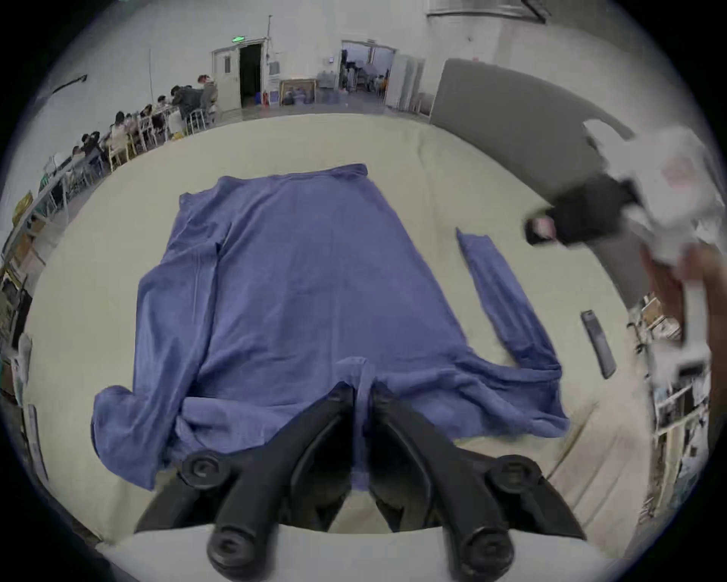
Report the depth value at the spot at 521,258. Use a full sentence.
Answer:
The spot at 521,258 appears at a camera distance of 33 centimetres.
Report the depth value at the spot at 373,210. Use a full sentence.
Answer:
In camera coordinates, the spot at 373,210 has a depth of 33 centimetres.
What depth would a depth sensor at the camera report for the spot at 223,445? Use a full sentence.
Answer:
The distance between the lens and the spot at 223,445 is 10 centimetres.
When you look at this picture and think about how far things are from the camera, which would you say is nearer, the spot at 492,302 or the spot at 505,448? Use a full sentence.
Answer:
Comparing how far the spot at 492,302 and the spot at 505,448 are from the camera, the nearer is the spot at 505,448.
How far does the camera sit from the spot at 197,247? Use a full sentence.
Answer:
The image puts the spot at 197,247 at a depth of 23 centimetres.
For the log: distance between the spot at 505,448 and the spot at 499,262? Use a full sentence.
Answer:
The segment joining the spot at 505,448 and the spot at 499,262 has a length of 27 centimetres.
Please give distance of the spot at 197,247 from the spot at 521,258. Use a full sentence.
Answer:
The vector from the spot at 197,247 to the spot at 521,258 has a length of 53 centimetres.
Tell me the distance from the camera to the spot at 499,262. Use a full sentence.
Answer:
The distance from the camera to the spot at 499,262 is 30 centimetres.
